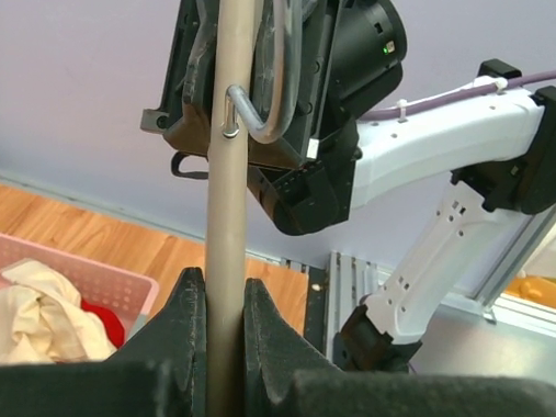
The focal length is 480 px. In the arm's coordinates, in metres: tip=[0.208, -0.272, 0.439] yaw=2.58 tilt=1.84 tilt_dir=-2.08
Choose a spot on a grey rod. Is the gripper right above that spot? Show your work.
Grey rod: pixel (233, 37)
Going straight down, the gripper lands at: (230, 285)
Error right in the image ≈ -0.012 m
Error up in the image ≈ 0.019 m
Image right, in the arm's axes = (cos(yaw), sin(yaw)) = (cos(2.58), sin(2.58)) = (-0.846, 0.533)
Image up, in the arm's axes = (-sin(yaw), cos(yaw)) = (-0.533, -0.846)
Move = error right × image right + error up × image up = -0.012 × (-0.846, 0.533) + 0.019 × (-0.533, -0.846) = (0.000, -0.022) m
Target = tip + move = (0.208, -0.272) + (0.000, -0.022) = (0.208, -0.294) m
Length of the move = √(0.000² + (-0.022)²) = 0.022 m
Lined up (within 0.02 m)? 0.022 ≥ 0.02, so no
